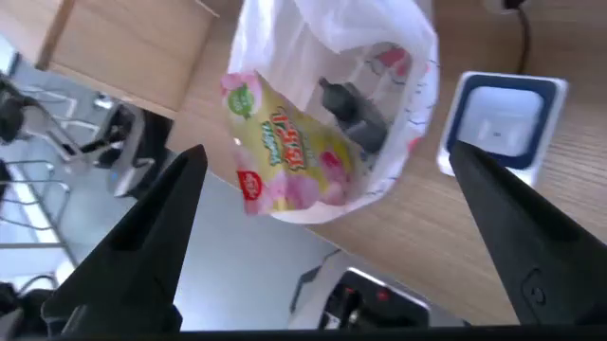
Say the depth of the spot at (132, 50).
Maybe 25.6in.

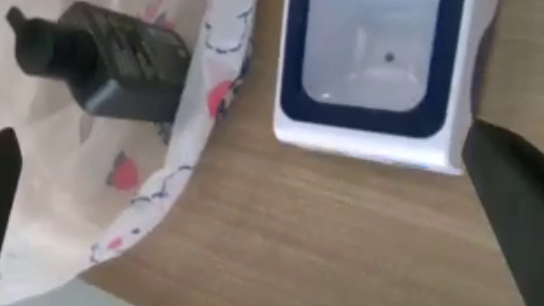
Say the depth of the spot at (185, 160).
Maybe 13.7in.

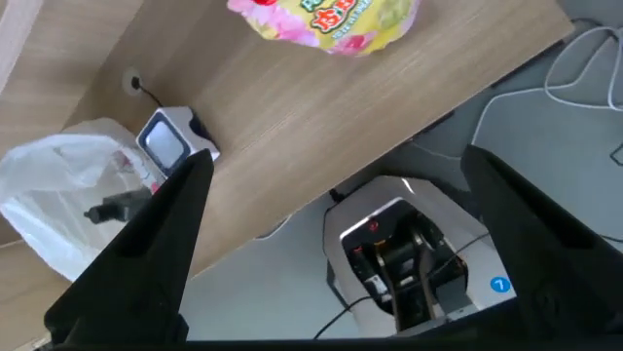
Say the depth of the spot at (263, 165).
Maybe 20.4in.

